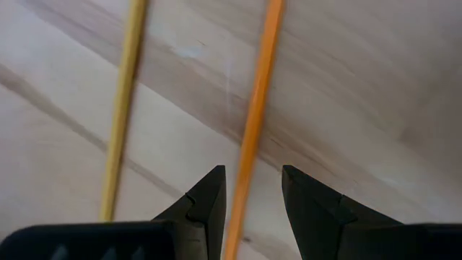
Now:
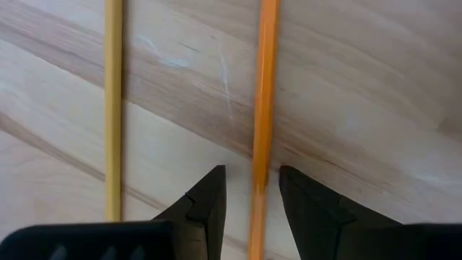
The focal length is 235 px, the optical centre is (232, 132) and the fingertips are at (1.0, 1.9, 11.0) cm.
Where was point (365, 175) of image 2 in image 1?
[337, 172]
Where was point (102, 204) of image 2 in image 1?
[101, 173]
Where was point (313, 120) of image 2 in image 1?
[297, 119]
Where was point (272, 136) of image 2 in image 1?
[261, 128]
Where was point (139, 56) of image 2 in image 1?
[155, 44]
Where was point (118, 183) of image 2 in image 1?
[118, 155]
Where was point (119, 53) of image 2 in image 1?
[137, 38]
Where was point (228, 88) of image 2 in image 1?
[229, 82]
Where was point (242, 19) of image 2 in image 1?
[247, 24]
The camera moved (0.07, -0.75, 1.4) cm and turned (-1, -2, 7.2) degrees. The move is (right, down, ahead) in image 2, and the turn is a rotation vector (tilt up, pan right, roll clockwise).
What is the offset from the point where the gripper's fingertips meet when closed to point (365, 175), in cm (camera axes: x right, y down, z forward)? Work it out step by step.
Match in image 1: (337, 172)
Lens distortion: small
Without the rotation = (337, 172) rotated by (1, 2, -7.2) degrees = (351, 154)
Disparity in y = 154 − 175 = -21 px
Pixels from centre = 154 − 132 = 22 px
Depth = (focal length × move down − pixels from centre × move ahead) ÷ disparity = (235 × (-0.75) − 22 × 1.4) ÷ (-21) = (-176.25 − 30.8) ÷ (-21) = -207.05 ÷ (-21) = 9.9 cm
Right of the camera = (x − centre x) × depth ÷ focal length = (365 − 232) × 9.9 ÷ 235 = 5.6 cm
Down from the camera = (y − centre y) × depth ÷ focal length = (175 − 132) × 9.9 ÷ 235 = 1.8 cm
Offset = (right, down, depth) − fingertips = (5.6, 1.8, 9.9) − (1.0, 1.9, 11.0) = (4.6, -0.1, -1.1) cm
Would closing now pinch that exact spot? maybe
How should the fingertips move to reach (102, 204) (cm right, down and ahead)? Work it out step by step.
Match in image 1: (101, 173)
Lens distortion: small
Without the rotation = (101, 173) rotated by (1, 2, -7.2) degrees = (118, 183)
Disparity in y = 183 − 204 = -21 px
Pixels from centre = 183 − 132 = 51 px
Depth = (focal length × move down − pixels from centre × move ahead) ÷ disparity = (235 × (-0.75) − 51 × 1.4) ÷ (-21) = (-176.25 − 71.4) ÷ (-21) = -247.65 ÷ (-21) = 11.8 cm
Right of the camera = (x − centre x) × depth ÷ focal length = (102 − 232) × 11.8 ÷ 235 = -6.5 cm
Down from the camera = (y − centre y) × depth ÷ focal length = (204 − 132) × 11.8 ÷ 235 = 3.6 cm
Offset = (right, down, depth) − fingertips = (-6.5, 3.6, 11.8) − (1.0, 1.9, 11.0) = (-7.5, 1.7, 0.8) cm
Would closing now pinch that exact spot? no
